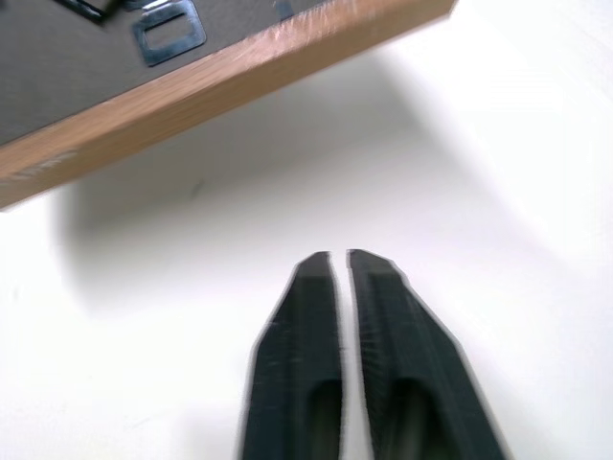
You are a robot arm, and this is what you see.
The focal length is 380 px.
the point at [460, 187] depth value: 147 mm
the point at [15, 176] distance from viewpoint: 101 mm
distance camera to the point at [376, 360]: 66 mm
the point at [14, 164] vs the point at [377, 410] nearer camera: the point at [377, 410]
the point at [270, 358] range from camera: 67 mm
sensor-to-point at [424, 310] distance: 74 mm
